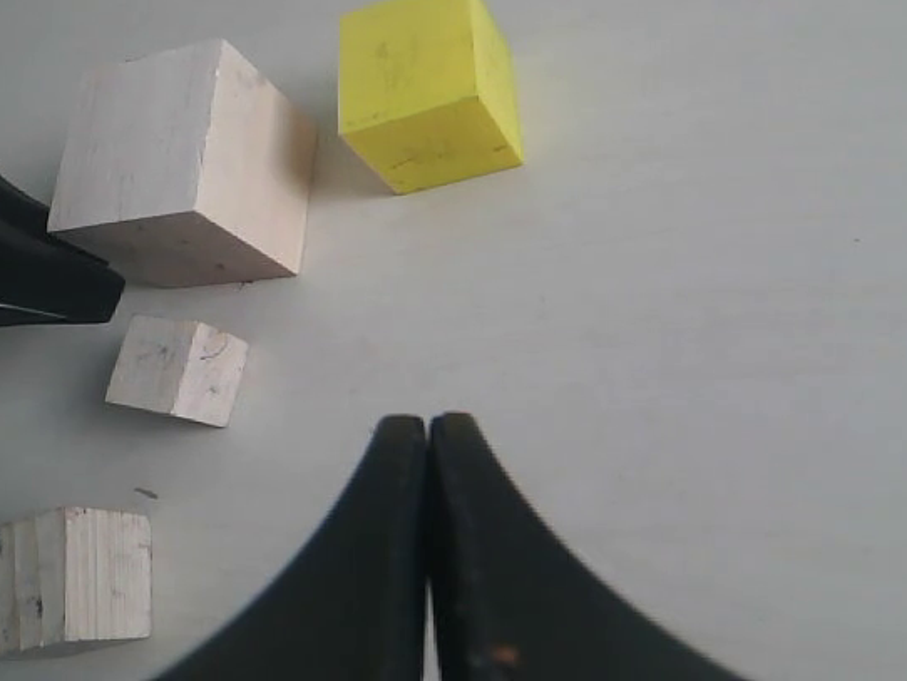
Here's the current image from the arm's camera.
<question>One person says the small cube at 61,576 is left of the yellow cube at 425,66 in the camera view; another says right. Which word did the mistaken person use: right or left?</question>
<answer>right</answer>
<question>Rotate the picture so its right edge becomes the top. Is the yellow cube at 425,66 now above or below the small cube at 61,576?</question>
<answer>above</answer>
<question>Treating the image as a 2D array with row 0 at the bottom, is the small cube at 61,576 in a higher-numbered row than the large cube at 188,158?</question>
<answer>no</answer>
